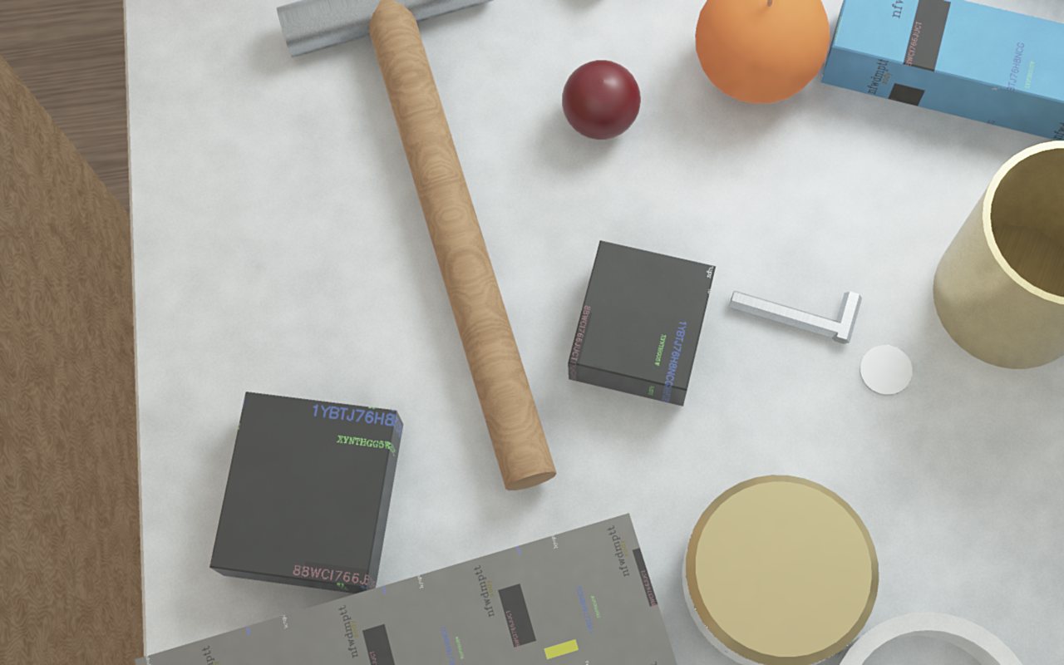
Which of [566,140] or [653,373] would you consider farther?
[566,140]

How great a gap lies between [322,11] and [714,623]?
36.4 cm

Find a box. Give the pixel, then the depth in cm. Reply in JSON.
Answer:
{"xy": [307, 493], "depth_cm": 65.1}

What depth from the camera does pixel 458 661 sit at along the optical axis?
0.620 meters

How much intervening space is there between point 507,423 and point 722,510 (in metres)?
0.107

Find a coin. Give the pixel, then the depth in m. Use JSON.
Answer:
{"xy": [885, 370], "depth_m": 0.685}

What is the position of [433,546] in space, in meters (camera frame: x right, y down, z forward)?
(-0.046, 0.101, 0.669)

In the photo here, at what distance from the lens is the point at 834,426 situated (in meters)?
0.679

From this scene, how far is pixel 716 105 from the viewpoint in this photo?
0.734 meters

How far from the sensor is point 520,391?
2.187ft

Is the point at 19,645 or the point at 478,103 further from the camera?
the point at 19,645

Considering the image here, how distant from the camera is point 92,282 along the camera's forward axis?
57.15 inches

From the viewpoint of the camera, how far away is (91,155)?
1.785m

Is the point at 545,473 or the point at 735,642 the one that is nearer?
the point at 735,642

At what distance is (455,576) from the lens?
63.2 centimetres

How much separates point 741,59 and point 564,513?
234 millimetres

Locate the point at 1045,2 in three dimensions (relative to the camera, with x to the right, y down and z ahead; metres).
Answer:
(0.269, -0.173, 0.744)

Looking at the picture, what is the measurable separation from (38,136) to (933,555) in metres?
0.986

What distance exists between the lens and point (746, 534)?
630 mm
